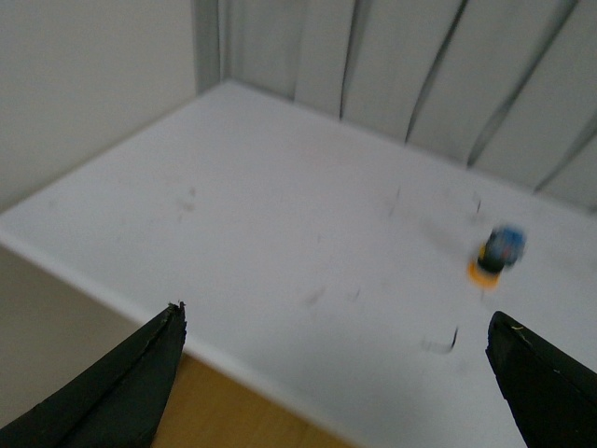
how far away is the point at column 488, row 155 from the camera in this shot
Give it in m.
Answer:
0.600 m.
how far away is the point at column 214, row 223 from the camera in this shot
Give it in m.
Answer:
0.466 m.
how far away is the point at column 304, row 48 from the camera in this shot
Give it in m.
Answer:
0.596 m.
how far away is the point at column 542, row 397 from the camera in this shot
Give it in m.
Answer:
0.080 m.
